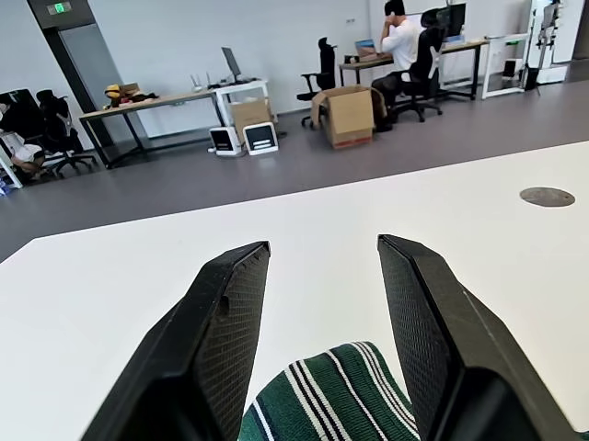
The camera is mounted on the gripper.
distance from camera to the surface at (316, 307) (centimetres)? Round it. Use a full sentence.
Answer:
From the lens, the surface at (316, 307) is about 29 centimeters away.
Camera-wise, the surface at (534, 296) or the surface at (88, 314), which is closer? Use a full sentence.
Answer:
Depth-wise, of the surface at (534, 296) and the surface at (88, 314), the nearer is the surface at (534, 296).
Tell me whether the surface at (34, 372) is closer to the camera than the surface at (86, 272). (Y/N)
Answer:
Y.
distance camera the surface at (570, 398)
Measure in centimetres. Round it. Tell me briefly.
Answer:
The surface at (570, 398) is at a depth of 19 centimeters.
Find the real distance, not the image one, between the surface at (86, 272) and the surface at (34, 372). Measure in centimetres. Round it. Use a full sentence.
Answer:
The surface at (34, 372) lies at a distance from the surface at (86, 272) of about 18 centimeters.
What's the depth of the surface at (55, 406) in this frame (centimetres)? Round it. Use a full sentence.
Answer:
The camera sees the surface at (55, 406) at a depth of 26 centimeters.
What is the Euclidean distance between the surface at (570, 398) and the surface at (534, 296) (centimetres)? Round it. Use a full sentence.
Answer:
From the surface at (570, 398) to the surface at (534, 296) it is 9 centimeters.
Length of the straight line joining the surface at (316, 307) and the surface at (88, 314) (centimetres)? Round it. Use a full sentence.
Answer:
The actual distance between the surface at (316, 307) and the surface at (88, 314) is close to 30 centimeters.
